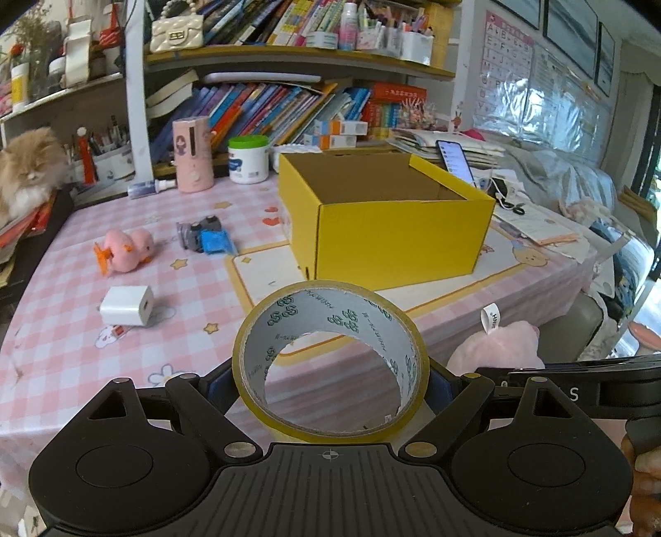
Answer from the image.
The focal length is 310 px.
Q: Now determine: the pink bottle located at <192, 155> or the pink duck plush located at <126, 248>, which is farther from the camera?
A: The pink bottle is further away.
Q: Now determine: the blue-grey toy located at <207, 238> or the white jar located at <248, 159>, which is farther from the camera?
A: The white jar is further away.
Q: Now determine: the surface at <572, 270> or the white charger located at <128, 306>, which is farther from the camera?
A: The surface at <572, 270> is further away.
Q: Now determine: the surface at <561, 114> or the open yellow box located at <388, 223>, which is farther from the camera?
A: The surface at <561, 114> is further away.
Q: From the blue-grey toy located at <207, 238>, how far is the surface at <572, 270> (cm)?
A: The distance is about 67.9 centimeters.
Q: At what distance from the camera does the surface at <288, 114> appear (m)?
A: Depth: 0.742 meters.
